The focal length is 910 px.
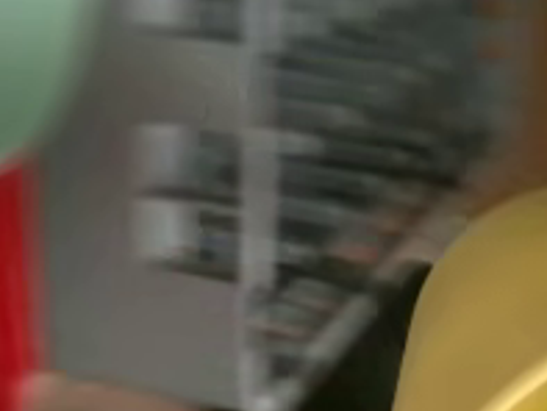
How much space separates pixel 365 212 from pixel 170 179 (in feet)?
0.82

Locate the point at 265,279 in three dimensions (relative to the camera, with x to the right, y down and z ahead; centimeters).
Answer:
(-0.2, 2.9, 36.2)

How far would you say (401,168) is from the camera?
0.63 meters

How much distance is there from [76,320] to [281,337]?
9.8cm

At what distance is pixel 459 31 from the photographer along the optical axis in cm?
69.8

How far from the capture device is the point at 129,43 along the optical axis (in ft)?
1.11

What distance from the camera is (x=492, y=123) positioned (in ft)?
2.51

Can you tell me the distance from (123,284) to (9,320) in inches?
1.86

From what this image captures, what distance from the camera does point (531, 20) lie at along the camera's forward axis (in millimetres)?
801

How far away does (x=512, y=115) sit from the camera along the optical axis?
0.79m

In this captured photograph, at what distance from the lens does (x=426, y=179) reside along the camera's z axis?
25.92 inches

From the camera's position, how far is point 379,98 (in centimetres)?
59.4

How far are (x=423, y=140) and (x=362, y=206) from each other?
0.11 m

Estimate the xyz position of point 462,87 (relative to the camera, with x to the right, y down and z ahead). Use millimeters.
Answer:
(152, -94, 711)

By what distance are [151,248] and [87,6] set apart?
9.6cm

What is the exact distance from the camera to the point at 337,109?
0.55m

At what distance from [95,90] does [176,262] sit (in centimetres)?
7.5

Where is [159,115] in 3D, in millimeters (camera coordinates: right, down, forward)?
(-41, -34, 345)
